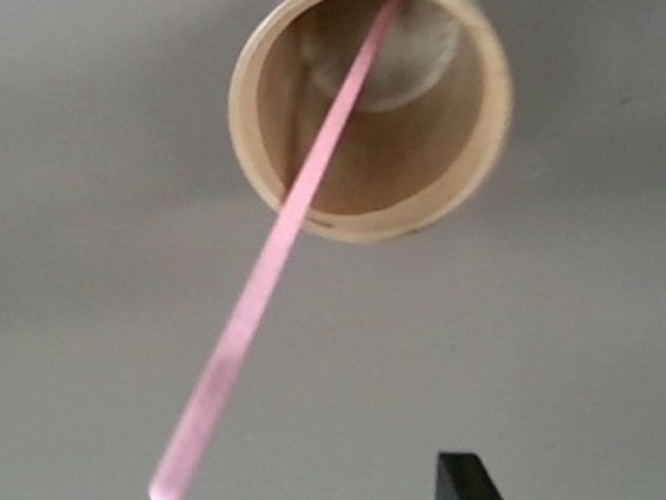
Relative to the camera, the point at (213,475) sits at a depth of 47.3 cm.
Taking depth into account, the point at (401,58) and the point at (164,277) are 16.5 cm apart.
The point at (192,284) appears at a camera distance of 41.8 cm.
Of the point at (164,277) and the point at (401,58), the lower depth value goes to the point at (401,58).
The distance between the lens and the point at (184,169) is 39.0 cm.
A string stretched from the point at (184,169) to the point at (620,205) would measure 20.0 cm.
